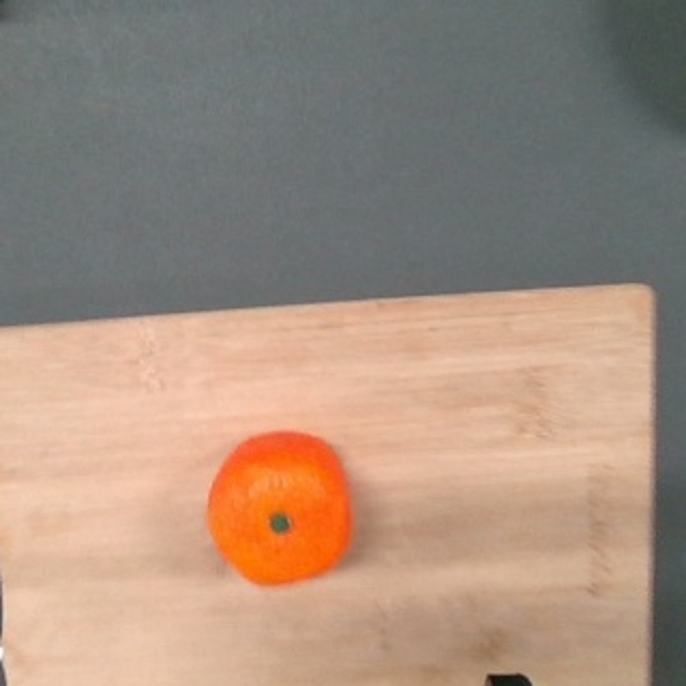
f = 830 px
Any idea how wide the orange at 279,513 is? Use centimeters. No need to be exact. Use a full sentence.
For the orange at 279,513, the width is 6 cm.

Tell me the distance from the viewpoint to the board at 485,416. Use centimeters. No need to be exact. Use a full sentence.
The board at 485,416 is at a depth of 40 cm.

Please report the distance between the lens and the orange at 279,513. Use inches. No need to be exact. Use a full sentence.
The depth of the orange at 279,513 is 14 in.

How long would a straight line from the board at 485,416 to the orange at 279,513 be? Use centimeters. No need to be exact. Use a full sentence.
The distance from the board at 485,416 to the orange at 279,513 is 12 cm.

